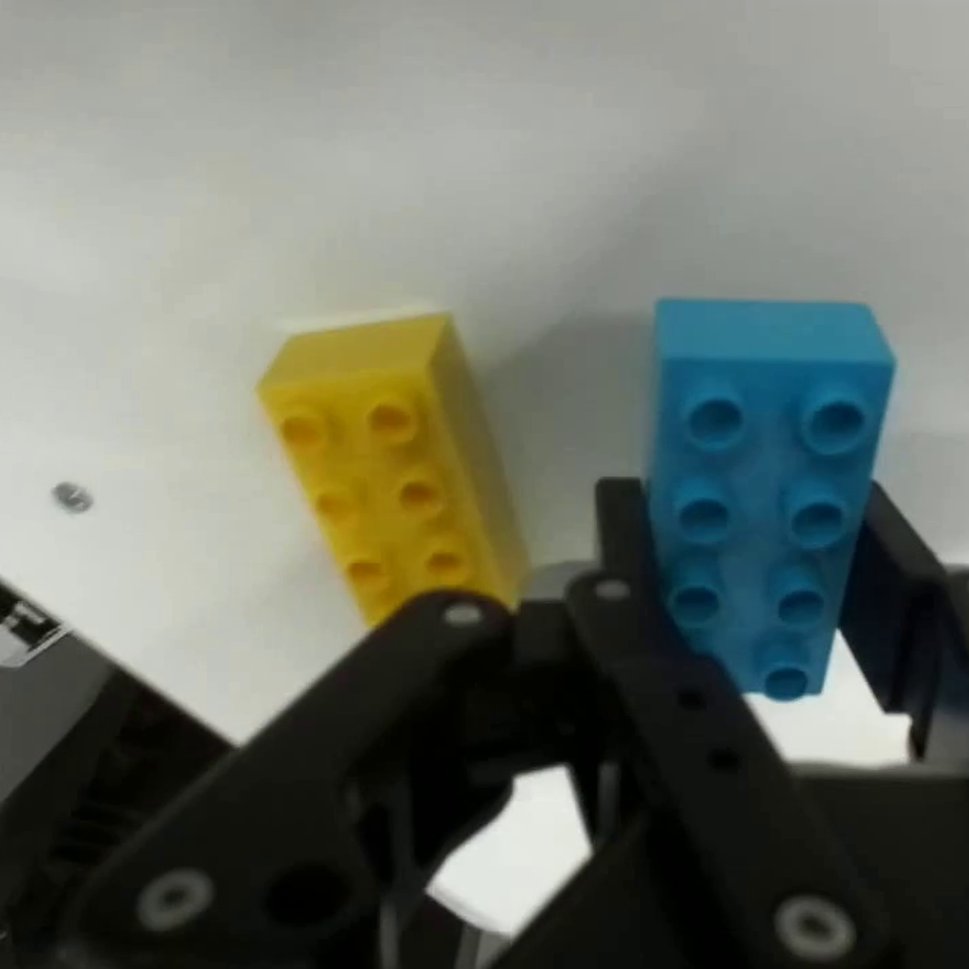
Would a ruler show the blue block located at column 770, row 406 as wider than 2 inches? Reply YES or NO. Answer: NO.
From end to end, how long is the blue block located at column 770, row 406? Answer: close to 2.5 inches
Work out whether the white counter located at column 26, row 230 or the blue block located at column 770, row 406 is the more distant one. Answer: The white counter is farther.
